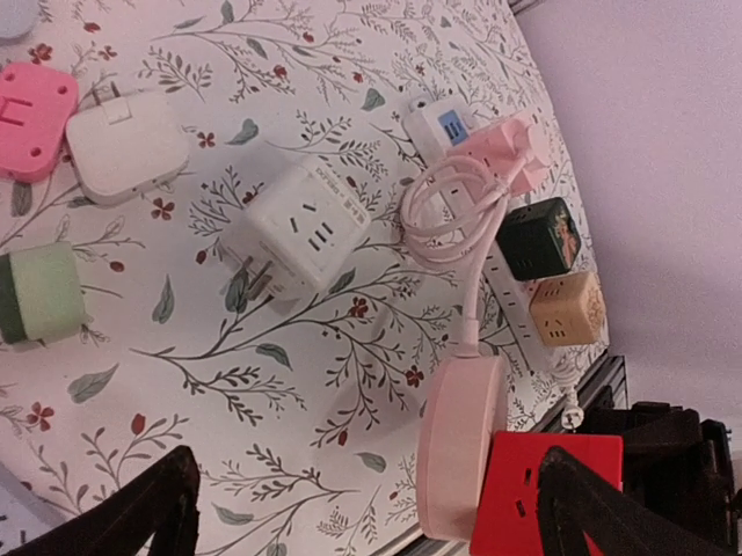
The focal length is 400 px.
Express the pink socket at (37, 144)'s location in a fingertip-centered frame whose axes match the camera (x right, y down, z forward). Units: centimeters.
(-17.1, -11.9, 5.5)

